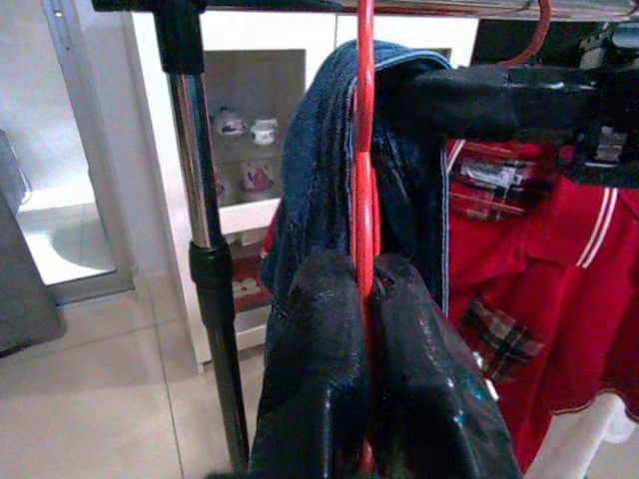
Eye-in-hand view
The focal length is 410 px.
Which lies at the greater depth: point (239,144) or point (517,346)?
point (239,144)
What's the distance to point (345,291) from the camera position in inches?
approx. 3 inches
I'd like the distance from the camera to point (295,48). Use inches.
approx. 30 inches
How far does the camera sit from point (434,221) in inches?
approx. 7 inches
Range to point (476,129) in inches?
approx. 7 inches
